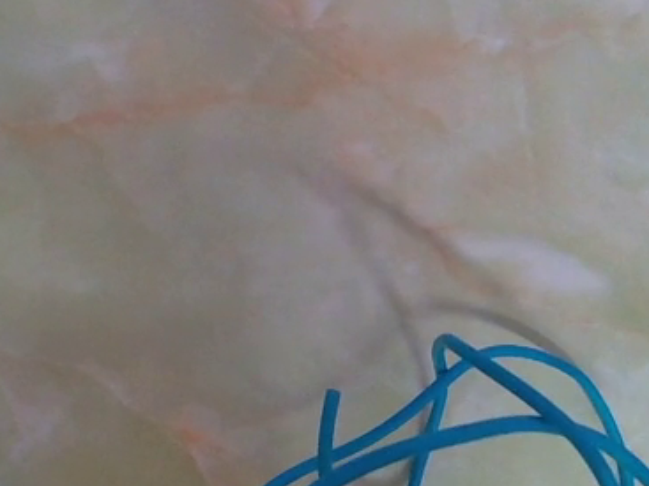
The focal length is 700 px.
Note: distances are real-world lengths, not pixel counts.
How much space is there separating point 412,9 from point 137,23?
46 millimetres

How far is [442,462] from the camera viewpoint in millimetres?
116

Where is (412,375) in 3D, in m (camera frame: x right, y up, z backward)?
(0.014, -0.022, -0.115)

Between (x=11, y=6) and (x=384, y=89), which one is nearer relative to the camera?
(x=11, y=6)

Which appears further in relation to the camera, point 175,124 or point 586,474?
point 586,474

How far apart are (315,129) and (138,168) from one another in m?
0.029

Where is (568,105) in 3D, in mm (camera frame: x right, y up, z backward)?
(42, 24, -129)

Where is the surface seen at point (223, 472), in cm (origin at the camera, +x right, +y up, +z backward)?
(-1.5, -3.5, -10.3)

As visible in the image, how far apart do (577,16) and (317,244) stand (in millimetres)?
64

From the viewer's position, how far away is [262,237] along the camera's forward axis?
0.352ft

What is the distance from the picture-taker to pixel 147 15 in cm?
10.3

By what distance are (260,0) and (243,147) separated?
23mm

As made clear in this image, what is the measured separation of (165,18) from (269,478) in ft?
0.236

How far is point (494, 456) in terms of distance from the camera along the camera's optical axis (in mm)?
119

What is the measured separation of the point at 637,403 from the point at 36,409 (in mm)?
103

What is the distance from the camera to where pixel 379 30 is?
0.383ft

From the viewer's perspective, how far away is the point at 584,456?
125mm

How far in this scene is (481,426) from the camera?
0.117 meters

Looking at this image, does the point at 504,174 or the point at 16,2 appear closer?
the point at 16,2

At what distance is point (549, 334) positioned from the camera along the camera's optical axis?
12.4 centimetres

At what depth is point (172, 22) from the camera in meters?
0.105
